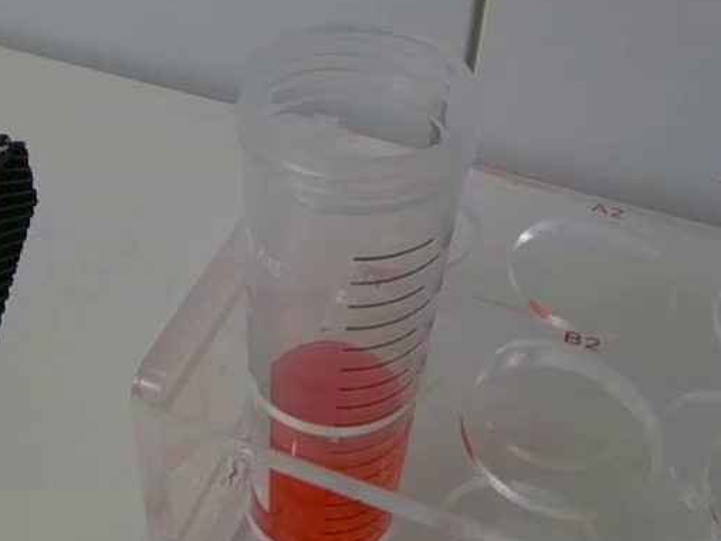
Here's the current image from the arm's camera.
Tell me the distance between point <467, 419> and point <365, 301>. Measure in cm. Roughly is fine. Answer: roughly 10 centimeters
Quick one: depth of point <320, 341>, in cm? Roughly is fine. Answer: roughly 13 centimeters
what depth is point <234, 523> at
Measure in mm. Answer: roughly 194 millimeters
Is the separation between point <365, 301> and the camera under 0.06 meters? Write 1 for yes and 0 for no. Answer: 0
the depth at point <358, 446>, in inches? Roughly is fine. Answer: roughly 6 inches
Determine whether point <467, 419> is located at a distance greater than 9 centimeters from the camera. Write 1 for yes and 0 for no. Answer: 1
